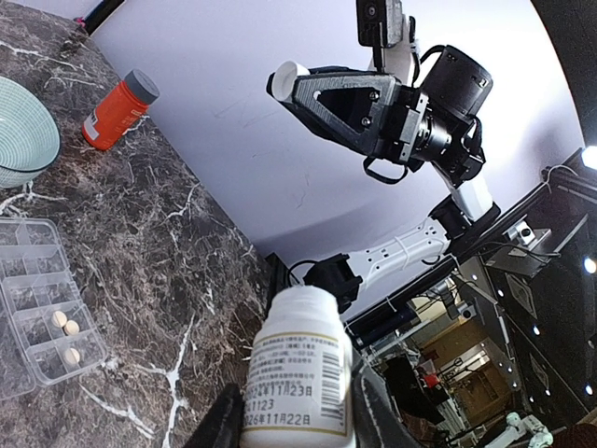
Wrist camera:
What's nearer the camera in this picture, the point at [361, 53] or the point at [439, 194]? The point at [361, 53].
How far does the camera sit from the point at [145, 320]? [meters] Roughly 0.283 m.
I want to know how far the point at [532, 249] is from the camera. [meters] Roughly 0.668 m.
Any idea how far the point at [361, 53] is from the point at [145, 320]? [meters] Roughly 0.634 m.
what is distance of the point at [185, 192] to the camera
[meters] Roughly 0.532 m.
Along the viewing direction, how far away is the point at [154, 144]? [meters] Roughly 0.532 m.
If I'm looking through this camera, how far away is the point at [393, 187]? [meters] Roughly 0.704 m.
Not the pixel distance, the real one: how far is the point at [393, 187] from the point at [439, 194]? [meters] Roughly 0.123 m.
